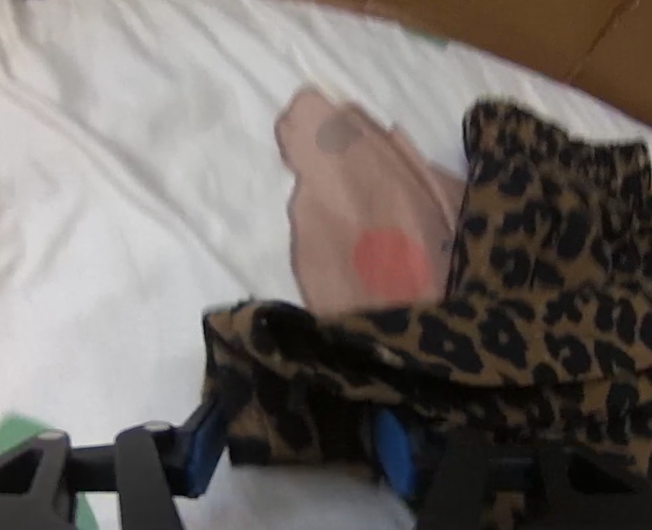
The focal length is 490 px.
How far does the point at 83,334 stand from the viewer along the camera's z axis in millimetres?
174

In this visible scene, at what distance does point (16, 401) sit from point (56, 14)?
222 mm

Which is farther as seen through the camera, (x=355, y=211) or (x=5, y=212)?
(x=355, y=211)

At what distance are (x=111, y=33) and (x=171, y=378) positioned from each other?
20.6 centimetres

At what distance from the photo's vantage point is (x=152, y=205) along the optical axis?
0.689 ft

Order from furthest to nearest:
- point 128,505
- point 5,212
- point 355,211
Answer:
point 355,211 > point 5,212 > point 128,505

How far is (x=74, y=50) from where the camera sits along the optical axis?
0.733 feet

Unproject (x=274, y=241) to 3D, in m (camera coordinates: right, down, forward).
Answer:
(-0.024, -0.011, 0.223)

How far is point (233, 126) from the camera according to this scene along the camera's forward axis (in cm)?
25.1

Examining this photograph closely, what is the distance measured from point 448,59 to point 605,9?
0.692 feet

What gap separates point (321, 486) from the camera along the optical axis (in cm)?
16.7

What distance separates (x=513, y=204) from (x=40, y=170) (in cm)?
22.0

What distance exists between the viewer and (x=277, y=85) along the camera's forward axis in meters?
0.276

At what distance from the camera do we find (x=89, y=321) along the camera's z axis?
0.177 metres

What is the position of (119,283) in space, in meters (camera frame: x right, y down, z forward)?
(-0.087, 0.007, 0.189)

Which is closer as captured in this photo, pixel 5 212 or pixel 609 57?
pixel 5 212

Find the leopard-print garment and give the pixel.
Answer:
(552, 299)

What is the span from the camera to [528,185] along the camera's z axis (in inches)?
8.13
